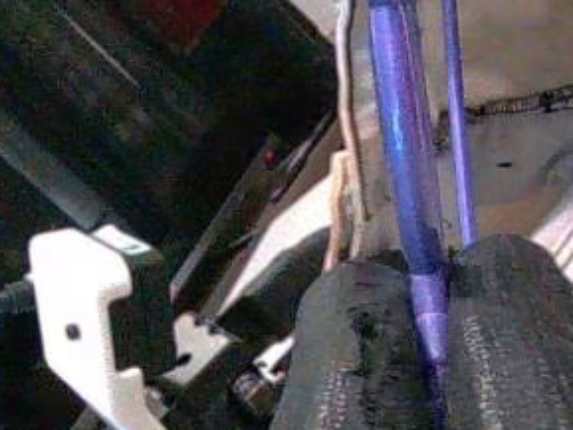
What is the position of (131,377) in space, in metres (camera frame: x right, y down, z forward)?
(-0.045, 0.048, 0.246)

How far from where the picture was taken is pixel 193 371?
26.5 cm

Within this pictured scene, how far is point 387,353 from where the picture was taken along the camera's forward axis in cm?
7.2

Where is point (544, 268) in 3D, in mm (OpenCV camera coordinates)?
(28, 6, 83)

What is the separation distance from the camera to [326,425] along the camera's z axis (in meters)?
0.06

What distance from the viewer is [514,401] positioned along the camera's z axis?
0.203 ft

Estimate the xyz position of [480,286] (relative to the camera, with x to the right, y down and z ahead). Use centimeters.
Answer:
(2.0, 0.7, 7.8)

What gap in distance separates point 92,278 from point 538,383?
0.20 m

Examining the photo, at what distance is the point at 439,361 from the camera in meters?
0.07

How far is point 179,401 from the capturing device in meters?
0.26

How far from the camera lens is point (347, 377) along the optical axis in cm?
6.8

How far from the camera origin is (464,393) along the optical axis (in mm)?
65

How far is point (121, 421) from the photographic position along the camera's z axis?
24.5cm
